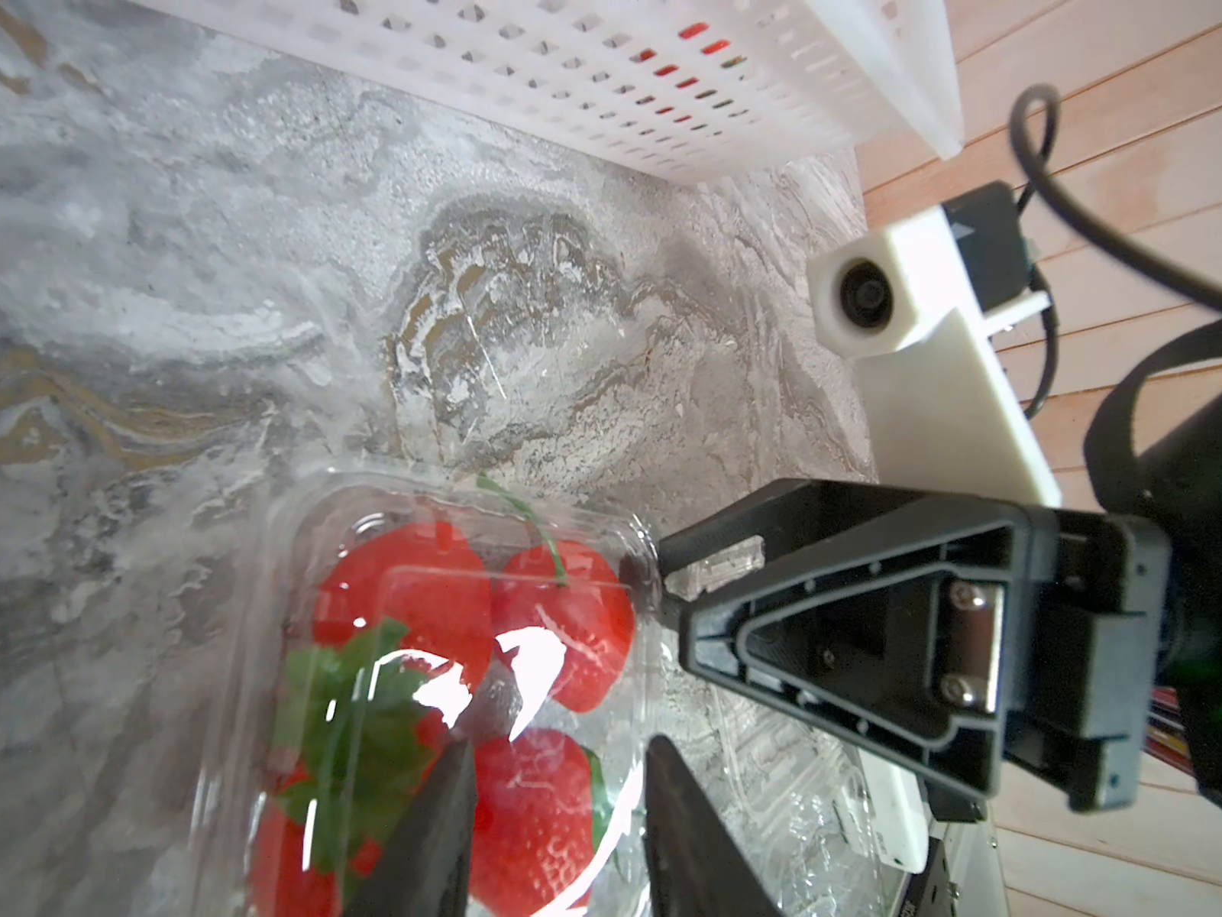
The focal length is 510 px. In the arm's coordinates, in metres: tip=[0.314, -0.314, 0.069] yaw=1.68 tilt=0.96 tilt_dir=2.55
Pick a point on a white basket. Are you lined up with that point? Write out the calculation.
White basket: pixel (696, 90)
Where the gripper would land if lowered vertically: (489, 735)
Offset right in the image ≈ 0.044 m
Offset up in the image ≈ 0.161 m
Image right, in the arm's axes = (cos(yaw), sin(yaw)) = (cos(1.68), sin(1.68)) = (-0.109, 0.994)
Image up, in the arm's axes = (-sin(yaw), cos(yaw)) = (-0.994, -0.109)
Move = offset right × image right + offset up × image up = 0.044 × (-0.109, 0.994) + 0.161 × (-0.994, -0.109) = (-0.165, 0.026) m
New position = tip + move = (0.314, -0.314) + (-0.165, 0.026) = (0.149, -0.288) m
Distance to move = √((-0.165)² + 0.026²) = 0.167 m
Lined up (within 0.02 m)? 0.167 ≥ 0.02, so no
